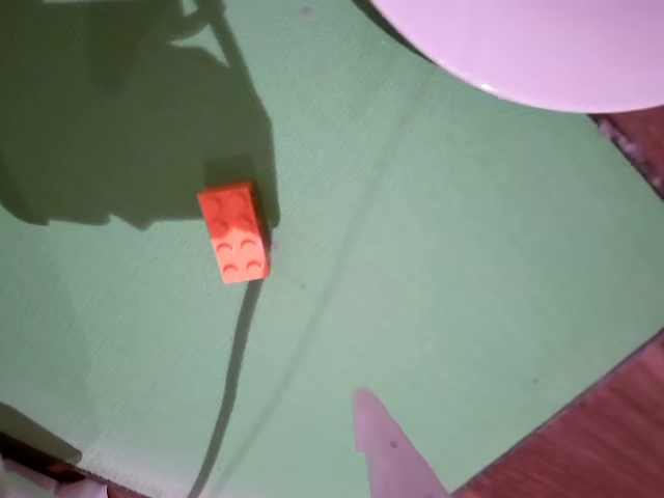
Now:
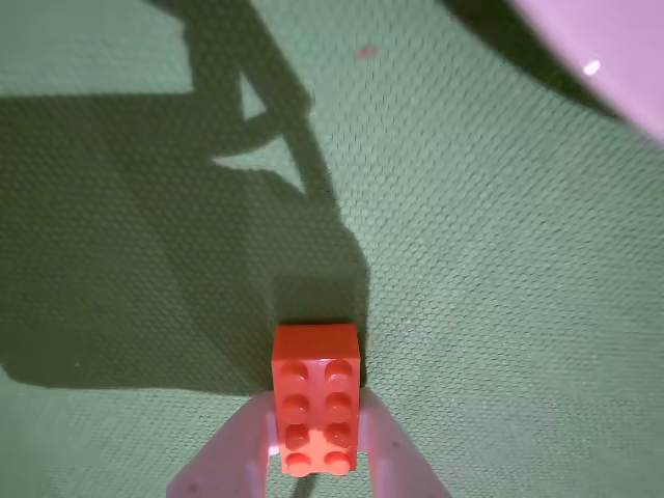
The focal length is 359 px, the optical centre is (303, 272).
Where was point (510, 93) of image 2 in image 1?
[381, 43]
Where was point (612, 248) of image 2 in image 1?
[442, 144]
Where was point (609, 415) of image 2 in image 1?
[455, 269]
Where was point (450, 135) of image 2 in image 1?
[350, 63]
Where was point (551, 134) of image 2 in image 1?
[403, 69]
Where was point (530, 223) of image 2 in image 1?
[395, 123]
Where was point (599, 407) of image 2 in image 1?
[447, 261]
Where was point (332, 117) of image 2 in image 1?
[287, 44]
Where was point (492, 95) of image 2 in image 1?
[371, 43]
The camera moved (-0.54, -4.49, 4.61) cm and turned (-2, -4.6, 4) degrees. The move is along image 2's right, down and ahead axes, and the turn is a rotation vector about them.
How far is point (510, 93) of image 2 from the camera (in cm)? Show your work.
In image 1: (381, 43)
Lens distortion: small
Corrected for the turn = (381, 43) rotated by (2, 4.6, -4) degrees = (397, 14)
Shift in x = 397 - 510 = -113 px
Pixels from centre = 397 - 303 = 94 px
Depth = (focal length × move right - pixels from centre × move ahead) / shift = (359 × (-0.54) - 94 × 4.61) / (-113) = (-193.86 - 433.34) / (-113) = -627.2 / (-113) = 5.6 cm
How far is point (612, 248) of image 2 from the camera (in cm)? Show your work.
In image 1: (442, 144)
Lens distortion: small
Corrected for the turn = (442, 144) rotated by (2, 4.6, -4) degrees = (468, 114)
Shift in x = 468 - 612 = -144 px
Pixels from centre = 468 - 303 = 165 px
Depth = (focal length × move right - pixels from centre × move ahead) / shift = (359 × (-0.54) - 165 × 4.61) / (-144) = (-193.86 - 760.65) / (-144) = -954.51 / (-144) = 6.6 cm
